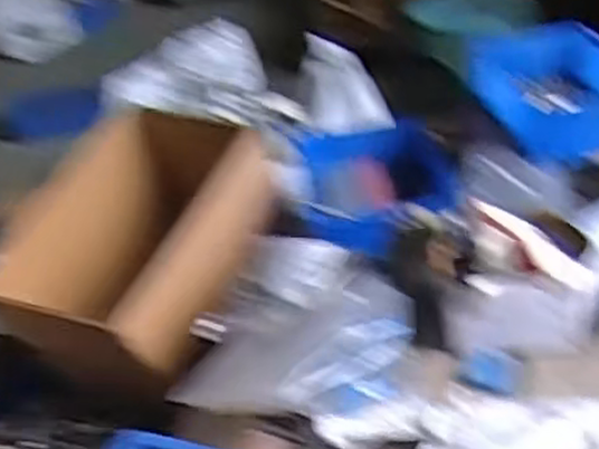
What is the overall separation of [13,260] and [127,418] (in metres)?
0.254

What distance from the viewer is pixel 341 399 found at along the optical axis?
2.400 feet

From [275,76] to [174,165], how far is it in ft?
4.987

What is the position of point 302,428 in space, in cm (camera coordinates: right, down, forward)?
(0.3, 17.8, 72.3)

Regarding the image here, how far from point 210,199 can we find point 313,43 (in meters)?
0.628

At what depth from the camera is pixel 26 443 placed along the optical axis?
111.9 cm

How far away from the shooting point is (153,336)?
94.2 centimetres

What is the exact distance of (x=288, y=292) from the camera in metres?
0.851

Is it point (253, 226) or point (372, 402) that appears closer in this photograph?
point (372, 402)

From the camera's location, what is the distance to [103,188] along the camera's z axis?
1170mm

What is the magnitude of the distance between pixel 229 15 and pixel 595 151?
2.030 meters

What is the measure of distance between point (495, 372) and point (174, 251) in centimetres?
40.3

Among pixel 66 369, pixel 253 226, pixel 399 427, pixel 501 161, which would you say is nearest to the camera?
pixel 399 427

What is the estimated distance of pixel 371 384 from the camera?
2.465ft

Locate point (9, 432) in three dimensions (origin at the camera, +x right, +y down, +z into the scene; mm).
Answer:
(-367, 271, 1145)

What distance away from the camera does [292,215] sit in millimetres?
1069

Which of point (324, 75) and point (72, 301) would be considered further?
point (324, 75)

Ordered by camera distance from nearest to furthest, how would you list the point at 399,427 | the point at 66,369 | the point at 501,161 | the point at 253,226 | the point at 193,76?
the point at 399,427 → the point at 501,161 → the point at 253,226 → the point at 66,369 → the point at 193,76

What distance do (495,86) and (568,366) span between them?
1.409ft

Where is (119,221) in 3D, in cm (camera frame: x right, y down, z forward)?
(-23.5, -0.2, 117.5)

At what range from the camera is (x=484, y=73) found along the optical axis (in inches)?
42.82

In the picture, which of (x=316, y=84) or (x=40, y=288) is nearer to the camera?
(x=40, y=288)

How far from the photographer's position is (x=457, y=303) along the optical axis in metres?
0.779
